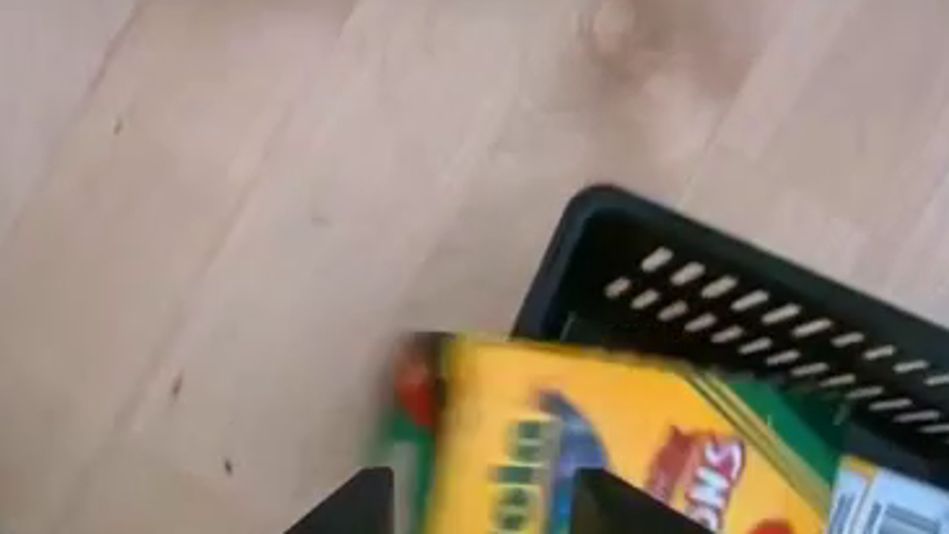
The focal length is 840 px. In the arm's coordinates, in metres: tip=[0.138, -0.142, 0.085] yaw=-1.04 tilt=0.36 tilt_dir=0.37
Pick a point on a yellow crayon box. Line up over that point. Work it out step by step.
Yellow crayon box: at (491, 496)
Going straight down, the gripper lands at: (441, 464)
Error right in the picture ~ 0.010 m
Error up in the picture ~ -0.006 m
Picture right, in the arm's axes = (cos(yaw), sin(yaw)) = (cos(-1.04), sin(-1.04)) = (0.506, -0.862)
Picture up, in the arm's axes = (-sin(yaw), cos(yaw)) = (0.862, 0.506)
Move = error right * picture right + error up * picture up = 0.010 * (0.506, -0.862) + (-0.006) * (0.862, 0.506) = (0.000, -0.012) m
New position = tip + move = (0.138, -0.142) + (0.000, -0.012) = (0.138, -0.154) m
Distance to move = sqrt(0.000**2 + (-0.012)**2) = 0.012 m
Already lined up (within 0.02 m)? 0.012 < 0.02, so yes
